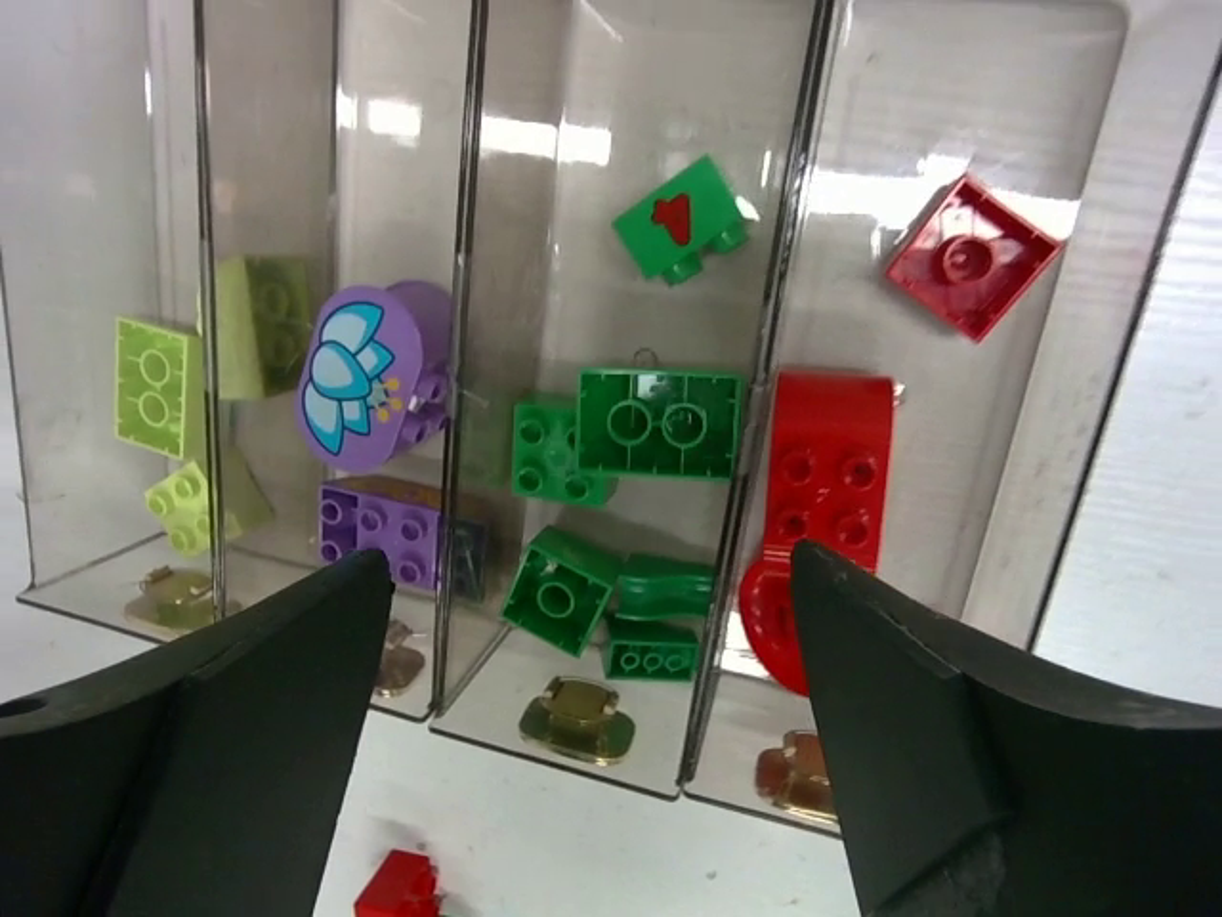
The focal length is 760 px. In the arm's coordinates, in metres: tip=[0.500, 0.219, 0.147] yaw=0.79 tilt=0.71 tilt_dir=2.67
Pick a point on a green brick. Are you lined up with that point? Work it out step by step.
Green brick: at (566, 574)
Going straight down, the gripper lands at: (664, 477)
Gap right in the image ≈ -0.038 m
Gap up in the image ≈ -0.039 m
Image right, in the arm's axes = (cos(yaw), sin(yaw)) = (cos(0.79), sin(0.79)) = (0.704, 0.710)
Image up, in the arm's axes = (-sin(yaw), cos(yaw)) = (-0.710, 0.704)
Move = gap right · image right + gap up · image up = -0.038 · (0.704, 0.710) + (-0.039) · (-0.710, 0.704) = (0.001, -0.054) m
Target = tip + move = (0.500, 0.219) + (0.001, -0.054) = (0.501, 0.165) m
Length of the move = √(0.001² + (-0.054)²) = 0.054 m
Lined up (within 0.02 m)? 0.054 ≥ 0.02, so no
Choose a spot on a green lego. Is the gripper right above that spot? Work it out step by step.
Green lego: at (690, 218)
Going straight down, the gripper lands at: (664, 477)
Gap right in the image ≈ 0.008 m
Gap up in the image ≈ 0.071 m
Image right, in the arm's axes = (cos(yaw), sin(yaw)) = (cos(0.79), sin(0.79)) = (0.704, 0.710)
Image up, in the arm's axes = (-sin(yaw), cos(yaw)) = (-0.710, 0.704)
Move = gap right · image right + gap up · image up = 0.008 · (0.704, 0.710) + 0.071 · (-0.710, 0.704) = (-0.045, 0.056) m
Target = tip + move = (0.500, 0.219) + (-0.045, 0.056) = (0.455, 0.275) m
Length of the move = √((-0.045)² + 0.056²) = 0.072 m
Lined up (within 0.02 m)? 0.072 ≥ 0.02, so no
